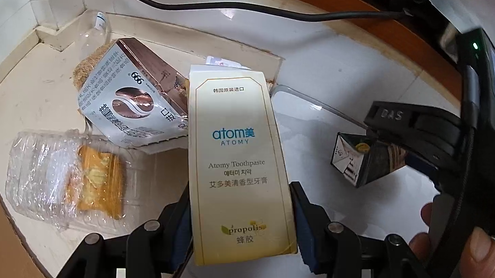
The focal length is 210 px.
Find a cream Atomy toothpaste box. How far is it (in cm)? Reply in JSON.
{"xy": [239, 142], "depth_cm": 11.1}
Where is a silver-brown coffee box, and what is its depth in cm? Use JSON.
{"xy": [129, 104], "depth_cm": 19.3}
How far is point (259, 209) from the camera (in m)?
0.097
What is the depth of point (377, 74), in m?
0.186
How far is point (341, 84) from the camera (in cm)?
21.9
